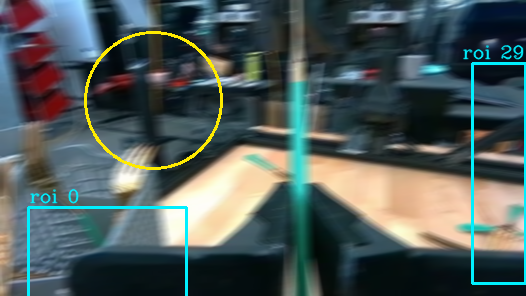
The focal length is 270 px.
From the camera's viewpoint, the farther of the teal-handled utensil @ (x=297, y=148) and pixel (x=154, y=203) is pixel (x=154, y=203).
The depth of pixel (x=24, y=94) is 3.098 m.
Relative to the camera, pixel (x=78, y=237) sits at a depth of 0.266 m.
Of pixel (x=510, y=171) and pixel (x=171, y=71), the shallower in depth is pixel (x=510, y=171).
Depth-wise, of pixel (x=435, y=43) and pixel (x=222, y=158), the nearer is pixel (x=222, y=158).
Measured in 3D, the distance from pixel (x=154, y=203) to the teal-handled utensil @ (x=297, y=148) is 0.257 m.
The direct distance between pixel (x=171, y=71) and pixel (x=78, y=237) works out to 2.523 m.
